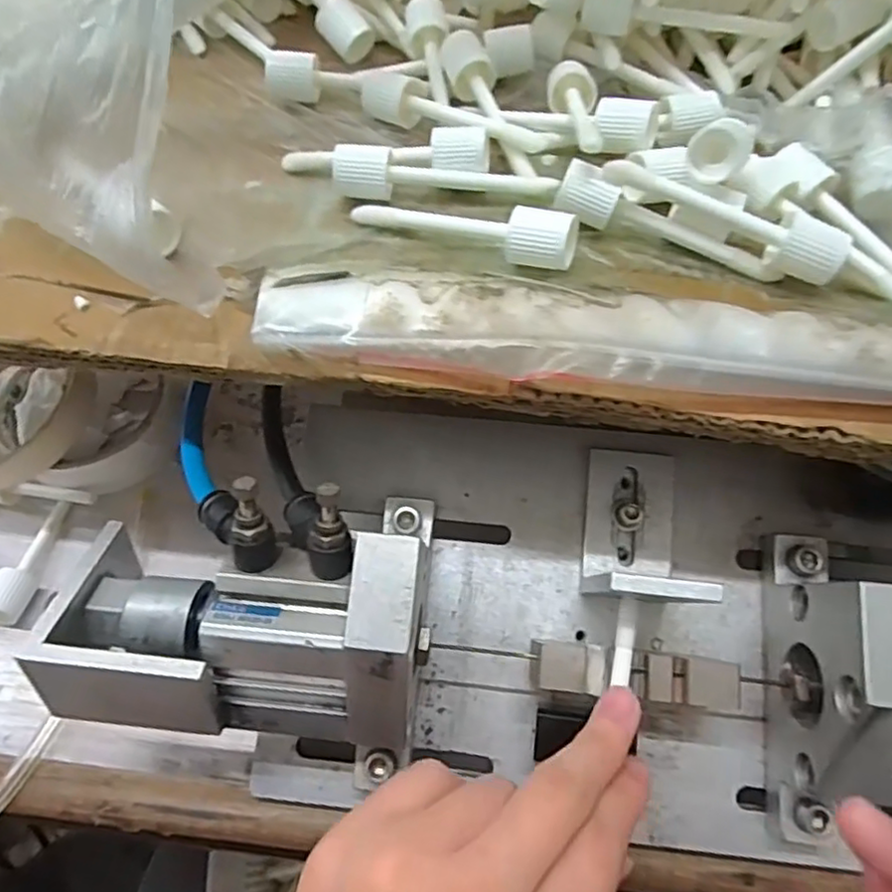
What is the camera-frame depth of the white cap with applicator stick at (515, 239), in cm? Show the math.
Opposite edges: (349, 214), (576, 243)
True size parallel to the image plane ≈ 7.9 cm
Size in the image = sqrt((576 - 349)^2 + (243 - 214)^2) = 229 px
Focal length ≈ 640 px
Depth = focal length * true size / size in the image = 640 * 7.9 / 229 = 22.1 cm
